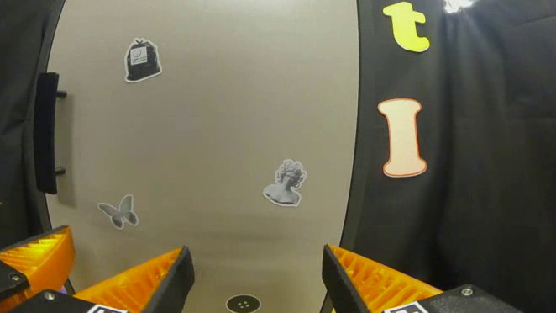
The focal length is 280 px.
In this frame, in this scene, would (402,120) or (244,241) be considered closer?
(244,241)

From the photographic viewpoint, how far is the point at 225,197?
0.272 metres

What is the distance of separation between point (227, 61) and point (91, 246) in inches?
12.12

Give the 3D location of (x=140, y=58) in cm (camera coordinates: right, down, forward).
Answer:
(-14.4, -11.5, 23.8)

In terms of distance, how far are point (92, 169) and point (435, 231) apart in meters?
0.906

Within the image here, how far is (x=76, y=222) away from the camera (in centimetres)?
25.7

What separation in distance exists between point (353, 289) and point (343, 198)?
0.603 ft

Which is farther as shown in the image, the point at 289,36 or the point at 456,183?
the point at 456,183

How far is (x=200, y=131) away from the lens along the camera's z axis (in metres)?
0.258

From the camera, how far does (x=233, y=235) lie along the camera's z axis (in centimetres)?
28.1

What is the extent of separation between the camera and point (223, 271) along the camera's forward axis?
0.289m

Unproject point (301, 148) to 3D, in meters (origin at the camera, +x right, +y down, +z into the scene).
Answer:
(0.024, -0.009, 0.270)

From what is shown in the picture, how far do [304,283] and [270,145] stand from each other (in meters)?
0.200

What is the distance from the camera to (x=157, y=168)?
0.853ft

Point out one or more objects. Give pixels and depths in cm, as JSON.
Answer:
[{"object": "handle", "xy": [46, 132], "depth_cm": 20.1}]

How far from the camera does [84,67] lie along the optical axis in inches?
9.06

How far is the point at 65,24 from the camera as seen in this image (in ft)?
0.704

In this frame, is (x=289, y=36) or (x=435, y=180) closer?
(x=289, y=36)
